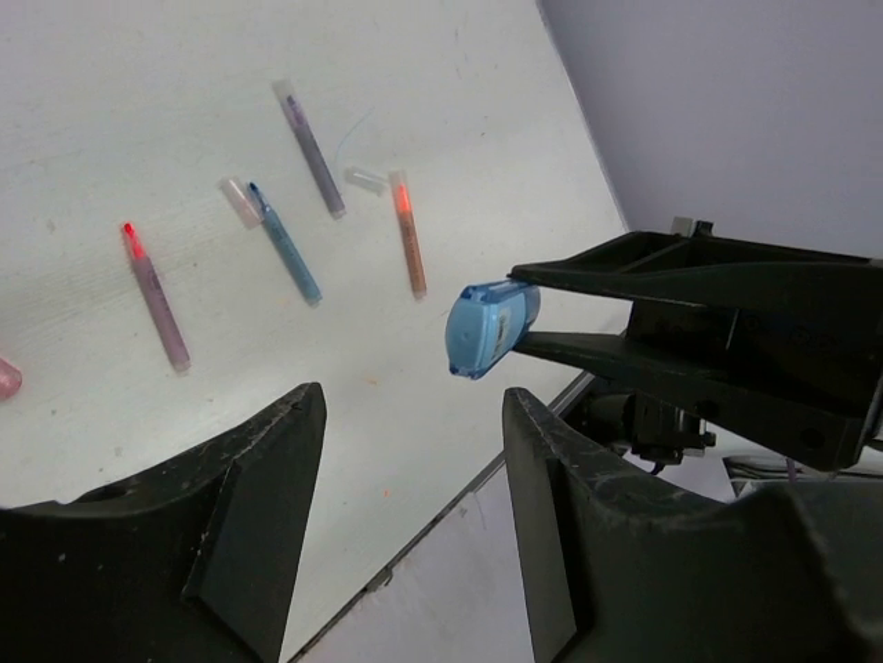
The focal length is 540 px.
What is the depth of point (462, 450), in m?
0.53
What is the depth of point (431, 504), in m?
0.50
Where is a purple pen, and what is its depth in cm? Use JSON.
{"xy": [157, 304], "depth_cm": 37.1}
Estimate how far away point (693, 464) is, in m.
0.77
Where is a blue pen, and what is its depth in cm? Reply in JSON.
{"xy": [273, 227], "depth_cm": 42.7}
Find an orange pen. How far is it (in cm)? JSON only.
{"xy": [396, 178], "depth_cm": 51.3}
